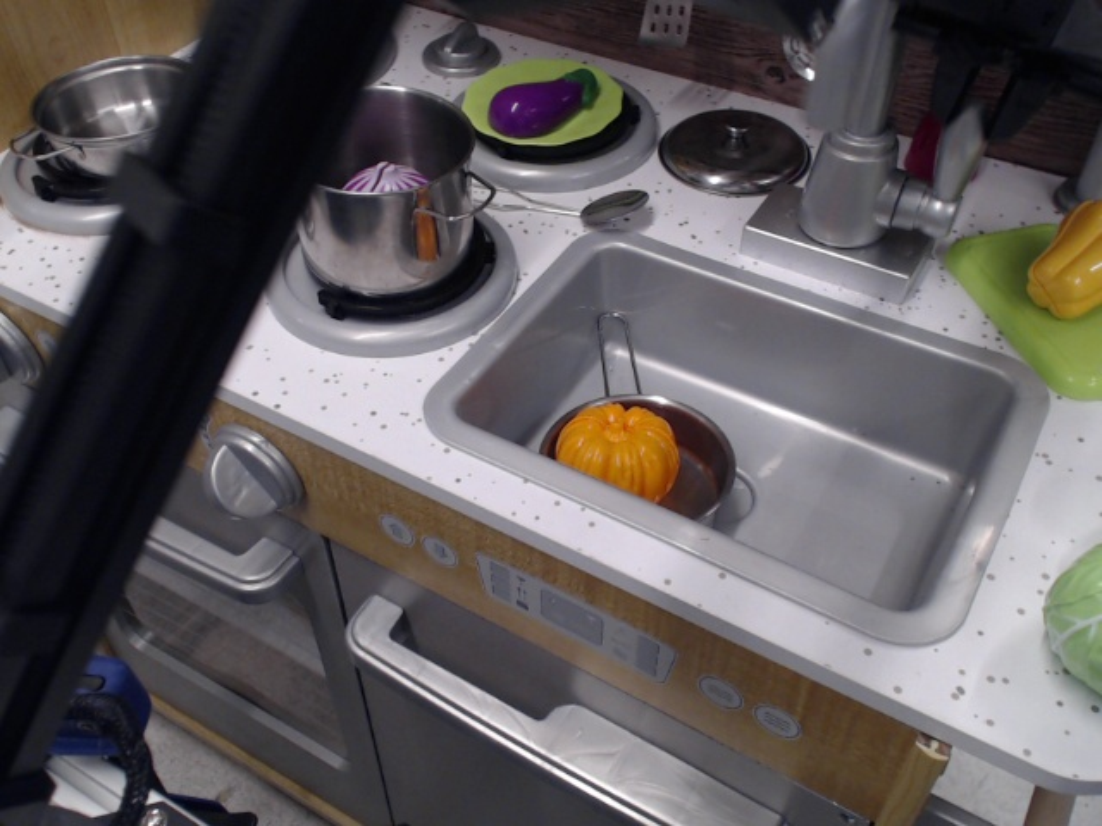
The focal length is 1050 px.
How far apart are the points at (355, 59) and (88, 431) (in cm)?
7.3
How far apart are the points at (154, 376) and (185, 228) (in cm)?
2.5
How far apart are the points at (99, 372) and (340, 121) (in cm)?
5.6
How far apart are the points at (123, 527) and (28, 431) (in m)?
0.022
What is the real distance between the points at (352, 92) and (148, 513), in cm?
8.0
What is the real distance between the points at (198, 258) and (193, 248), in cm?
0.2
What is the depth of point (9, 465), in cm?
17.8
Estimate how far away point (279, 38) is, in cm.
15.3
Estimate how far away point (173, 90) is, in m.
0.166
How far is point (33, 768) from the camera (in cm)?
19.3
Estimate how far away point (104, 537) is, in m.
0.177
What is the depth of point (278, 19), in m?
0.154
